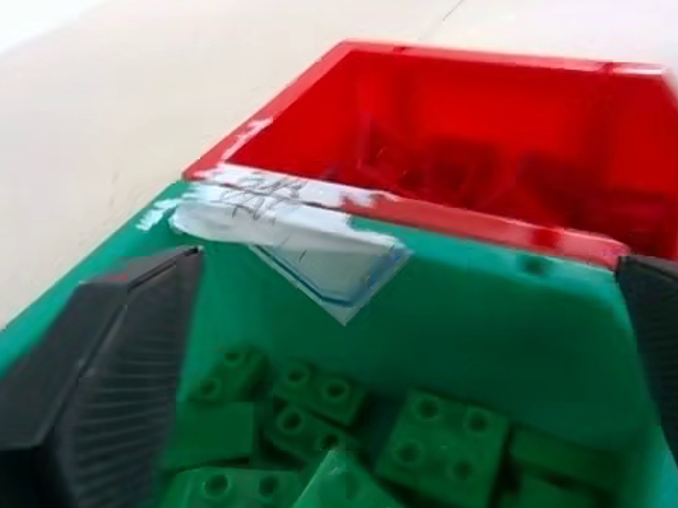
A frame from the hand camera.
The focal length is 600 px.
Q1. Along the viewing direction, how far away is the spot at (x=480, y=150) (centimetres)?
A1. 26.3 cm

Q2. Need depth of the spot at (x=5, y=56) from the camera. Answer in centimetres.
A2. 60.5 cm

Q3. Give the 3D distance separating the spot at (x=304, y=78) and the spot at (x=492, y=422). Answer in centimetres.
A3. 15.7 cm

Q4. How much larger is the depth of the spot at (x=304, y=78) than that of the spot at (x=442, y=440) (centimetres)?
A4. 7.2 cm

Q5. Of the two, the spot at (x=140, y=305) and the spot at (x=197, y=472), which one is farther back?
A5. the spot at (x=197, y=472)

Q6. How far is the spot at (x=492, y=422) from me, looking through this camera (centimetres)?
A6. 17.9 cm

